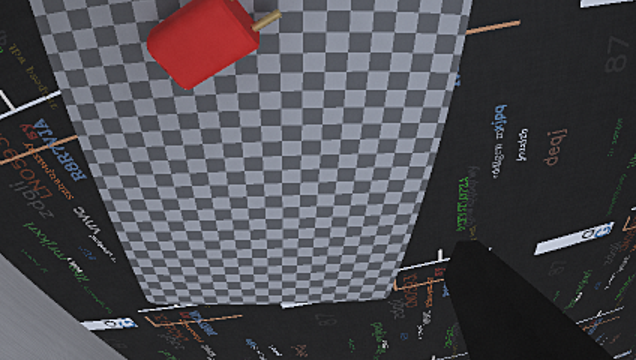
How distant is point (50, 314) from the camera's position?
0.664 meters

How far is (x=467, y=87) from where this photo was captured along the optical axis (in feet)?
0.833

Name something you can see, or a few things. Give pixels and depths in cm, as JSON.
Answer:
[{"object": "charger", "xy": [207, 35], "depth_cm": 18.8}]

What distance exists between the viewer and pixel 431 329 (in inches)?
18.82

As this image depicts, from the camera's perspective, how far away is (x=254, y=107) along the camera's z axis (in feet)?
0.814

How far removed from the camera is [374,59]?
0.234 m

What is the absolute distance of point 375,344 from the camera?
492 millimetres

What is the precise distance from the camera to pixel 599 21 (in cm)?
22.6

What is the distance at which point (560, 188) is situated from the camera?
0.327 meters

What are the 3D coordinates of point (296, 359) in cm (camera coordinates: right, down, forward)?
(-2.0, 21.2, 50.6)

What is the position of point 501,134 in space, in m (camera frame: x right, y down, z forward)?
(0.122, -0.030, 0.282)
